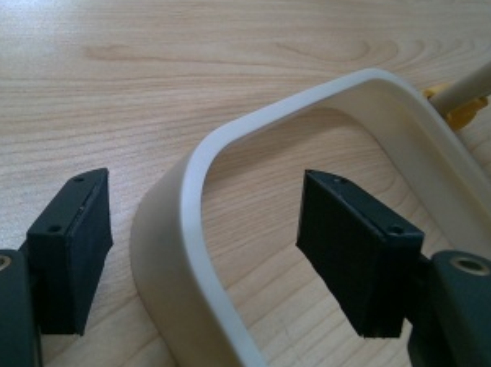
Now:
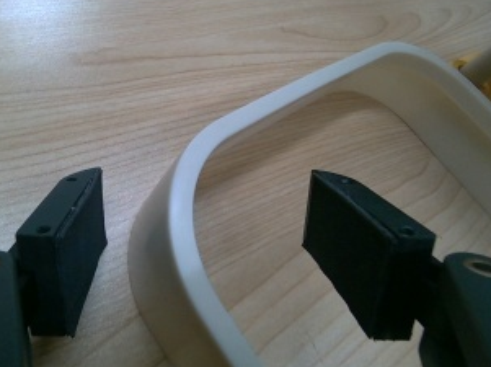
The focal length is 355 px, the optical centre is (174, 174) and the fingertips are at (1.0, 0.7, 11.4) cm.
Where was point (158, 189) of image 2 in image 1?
[164, 183]
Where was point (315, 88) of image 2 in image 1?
[309, 104]
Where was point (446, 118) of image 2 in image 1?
[413, 141]
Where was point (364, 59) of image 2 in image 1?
[351, 82]
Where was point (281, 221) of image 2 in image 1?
[266, 220]
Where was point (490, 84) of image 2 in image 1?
[452, 114]
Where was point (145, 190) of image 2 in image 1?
[148, 182]
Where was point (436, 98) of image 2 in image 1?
[406, 123]
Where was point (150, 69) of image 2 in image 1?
[157, 69]
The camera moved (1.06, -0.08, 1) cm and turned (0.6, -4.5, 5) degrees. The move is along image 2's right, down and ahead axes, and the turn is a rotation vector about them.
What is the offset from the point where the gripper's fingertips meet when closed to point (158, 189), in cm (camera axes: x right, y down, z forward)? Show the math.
Same point in image 1: (164, 183)
Lens distortion: small
Corrected for the turn = (164, 183) rotated by (-0.6, 4.5, -5) degrees = (193, 186)
Disparity in x = 193 - 158 = 35 px
Pixels from centre = 193 - 174 = 19 px
Depth = (focal length × move right - pixels from centre × move ahead) / disparity = (355 × 1.06 - 19 × 1) / 35 = (376.3 - 19) / 35 = 357.3 / 35 = 10.2 cm
Right of the camera = (x - centre x) × depth / focal length = (158 - 174) × 10.2 / 355 = -0.5 cm
Down from the camera = (y - centre y) × depth / focal length = (189 - 174) × 10.2 / 355 = 0.4 cm
From the fingertips = (right, down, depth) - fingertips = (-0.5, 0.4, 10.2) - (1.0, 0.7, 11.4) = (-1.5, -0.3, -1.2) cm
Between the fingers? yes
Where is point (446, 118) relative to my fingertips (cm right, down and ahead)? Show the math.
Same point in image 1: (413, 141)
Lens distortion: small
Corrected for the turn = (413, 141) rotated by (-0.6, 4.5, -5) degrees = (452, 120)
Disparity in x = 452 - 446 = 6 px, too small to triangulate
Estimated depth ≈ 16.9 cm
Right of the camera ≈ 13.1 cm
Down from the camera ≈ -2.7 cm
From the fingertips = (right, down, depth) - fingertips = (13.1, -2.7, 16.9) - (1.0, 0.7, 11.4) = (12.1, -3.4, 5.5) cm
Between the fingers? no
